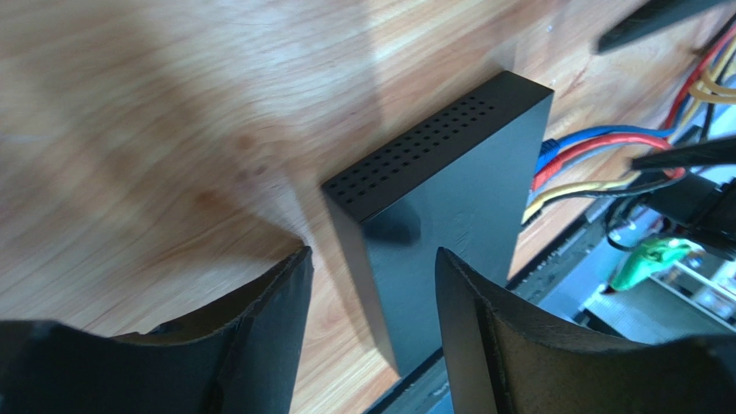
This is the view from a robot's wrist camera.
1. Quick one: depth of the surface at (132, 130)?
Around 0.088 meters
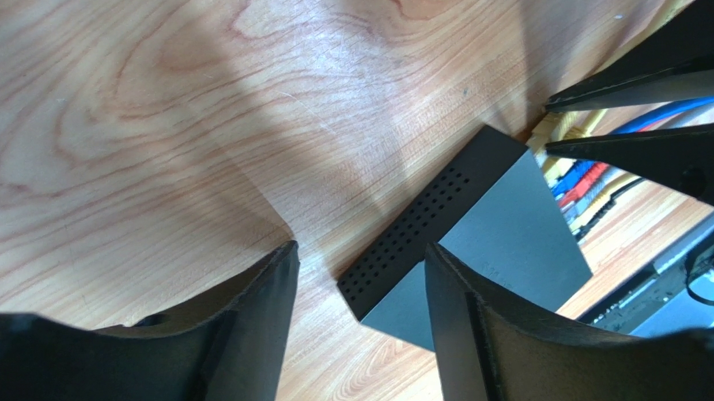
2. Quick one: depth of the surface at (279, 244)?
Around 0.149 meters
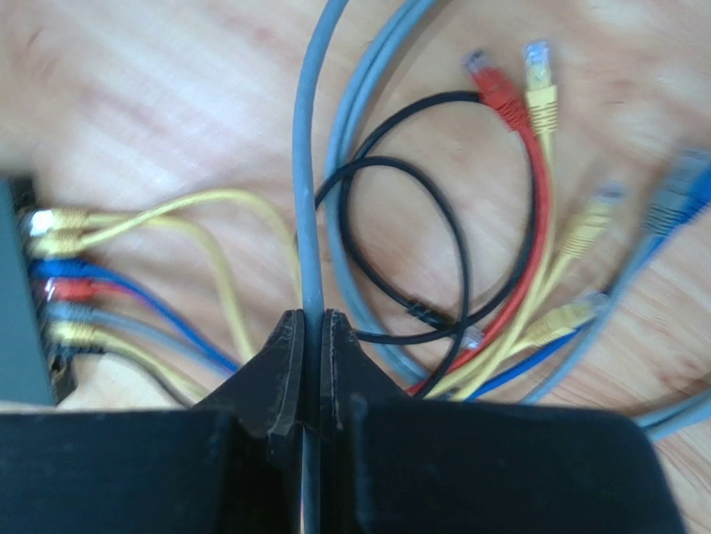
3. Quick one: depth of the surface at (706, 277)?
Around 0.270 meters
